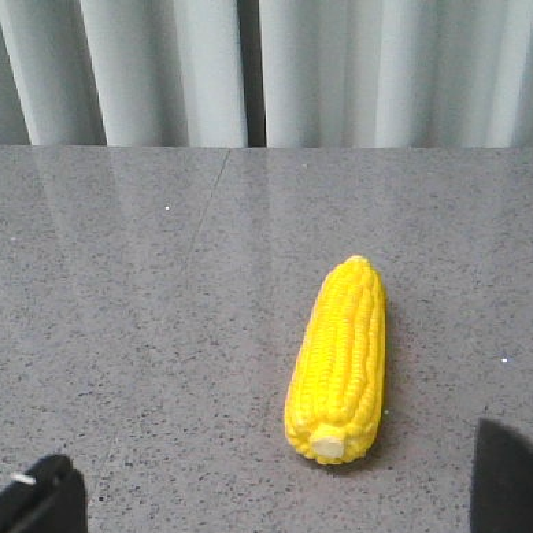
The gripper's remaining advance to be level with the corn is 210 millimetres.
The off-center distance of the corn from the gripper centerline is 29 millimetres right.
